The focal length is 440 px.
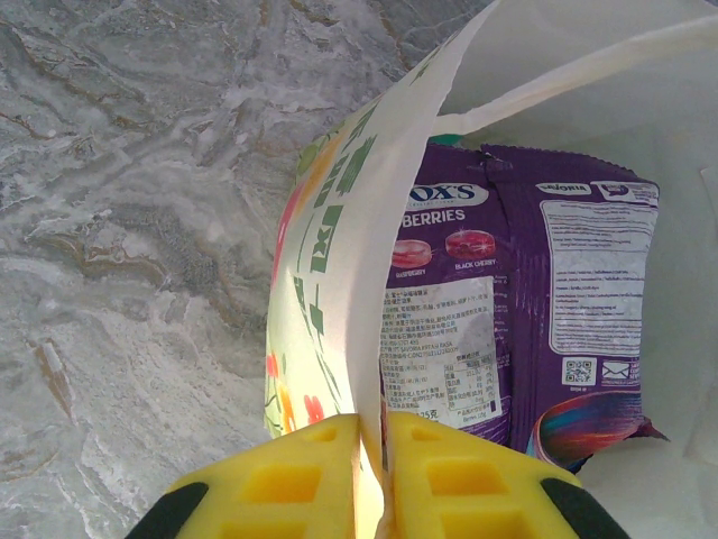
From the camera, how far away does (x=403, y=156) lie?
97mm

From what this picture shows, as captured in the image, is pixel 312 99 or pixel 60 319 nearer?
pixel 60 319

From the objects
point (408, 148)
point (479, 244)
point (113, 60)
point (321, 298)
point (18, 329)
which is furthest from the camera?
point (113, 60)

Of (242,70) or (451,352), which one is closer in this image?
(451,352)

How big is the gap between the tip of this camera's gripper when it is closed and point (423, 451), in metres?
0.02

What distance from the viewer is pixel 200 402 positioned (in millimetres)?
308

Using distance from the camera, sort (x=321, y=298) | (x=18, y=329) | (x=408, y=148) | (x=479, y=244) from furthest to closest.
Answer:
(x=18, y=329) → (x=479, y=244) → (x=321, y=298) → (x=408, y=148)

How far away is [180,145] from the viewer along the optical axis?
0.32 meters

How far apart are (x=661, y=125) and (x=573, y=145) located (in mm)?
41

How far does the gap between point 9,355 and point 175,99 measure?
0.20m

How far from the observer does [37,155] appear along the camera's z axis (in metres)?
0.29

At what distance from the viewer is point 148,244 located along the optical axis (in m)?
0.31

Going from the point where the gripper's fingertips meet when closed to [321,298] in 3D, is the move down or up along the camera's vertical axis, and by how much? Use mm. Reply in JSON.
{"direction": "up", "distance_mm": 27}

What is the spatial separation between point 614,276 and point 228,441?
26.8cm

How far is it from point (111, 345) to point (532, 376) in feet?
0.88

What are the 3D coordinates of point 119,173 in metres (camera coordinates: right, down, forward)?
(-0.172, -0.068, 0.307)

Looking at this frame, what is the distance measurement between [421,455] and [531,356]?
114 mm

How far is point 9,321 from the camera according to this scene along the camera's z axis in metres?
0.28

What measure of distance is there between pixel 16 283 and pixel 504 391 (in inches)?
11.91

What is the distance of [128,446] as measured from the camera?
0.29m

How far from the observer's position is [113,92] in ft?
1.02

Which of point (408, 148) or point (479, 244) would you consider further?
point (479, 244)

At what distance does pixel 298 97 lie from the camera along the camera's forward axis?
35.4cm

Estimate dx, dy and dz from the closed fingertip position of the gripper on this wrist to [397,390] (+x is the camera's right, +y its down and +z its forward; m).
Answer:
(0.011, 0.011, 0.077)

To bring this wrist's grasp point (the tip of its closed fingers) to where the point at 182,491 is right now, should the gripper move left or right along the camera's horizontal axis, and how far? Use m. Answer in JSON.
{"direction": "left", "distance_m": 0.027}

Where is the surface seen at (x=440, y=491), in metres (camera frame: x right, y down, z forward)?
(0.012, 0.035, 0.070)

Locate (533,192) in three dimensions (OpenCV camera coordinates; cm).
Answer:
(6.8, -3.1, 17.6)
